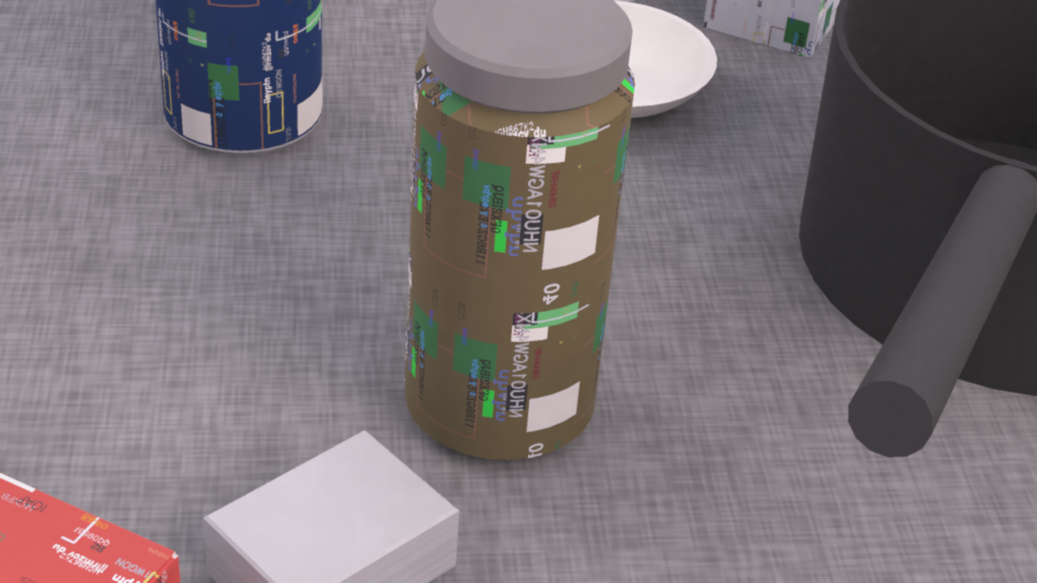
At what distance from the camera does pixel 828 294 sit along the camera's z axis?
0.67 metres

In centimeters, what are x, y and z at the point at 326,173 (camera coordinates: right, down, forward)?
(-7.8, -4.8, 71.1)

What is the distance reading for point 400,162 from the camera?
72.1 centimetres

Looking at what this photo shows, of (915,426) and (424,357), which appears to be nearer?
(915,426)

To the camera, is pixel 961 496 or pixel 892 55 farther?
pixel 892 55

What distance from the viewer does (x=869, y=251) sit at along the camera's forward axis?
635mm

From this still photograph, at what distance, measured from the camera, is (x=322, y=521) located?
1.720 feet

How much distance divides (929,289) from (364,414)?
0.21m

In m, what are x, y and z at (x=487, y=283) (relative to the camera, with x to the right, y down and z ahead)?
(-0.010, -0.002, 0.534)

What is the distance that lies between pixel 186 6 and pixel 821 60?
0.30 metres

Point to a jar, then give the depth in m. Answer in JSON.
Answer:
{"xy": [514, 219], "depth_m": 0.518}

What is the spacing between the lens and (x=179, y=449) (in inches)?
22.90

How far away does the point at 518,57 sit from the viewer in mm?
495

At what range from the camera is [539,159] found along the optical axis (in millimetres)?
505

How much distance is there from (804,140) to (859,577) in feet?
0.83

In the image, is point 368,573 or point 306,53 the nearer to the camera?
point 368,573

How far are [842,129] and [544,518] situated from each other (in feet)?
0.60

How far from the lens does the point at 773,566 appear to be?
0.56 metres
